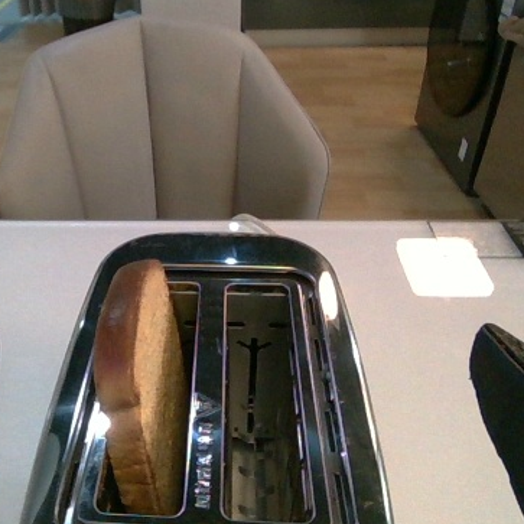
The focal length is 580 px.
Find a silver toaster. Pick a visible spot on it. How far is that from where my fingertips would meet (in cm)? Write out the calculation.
Where the fingertips would meet: at (231, 340), depth: about 10.0 cm
Silver toaster: at (246, 305), depth: about 34.0 cm
Forward = object depth - fingertip depth = 34.0 - 10.0 = 24.0 cm
Right of the fingertips: about 2.7 cm
Down from the fingertips: about 3.3 cm
Distance = sqrt(forward^2 + right^2 + down^2) = sqrt(24.0^2 + 2.7^2 + 3.3^2) = 24.4 cm
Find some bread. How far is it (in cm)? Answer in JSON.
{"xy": [139, 374], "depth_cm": 24.3}
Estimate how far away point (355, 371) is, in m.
0.279
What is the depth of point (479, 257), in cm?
65.5
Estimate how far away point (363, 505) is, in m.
0.224
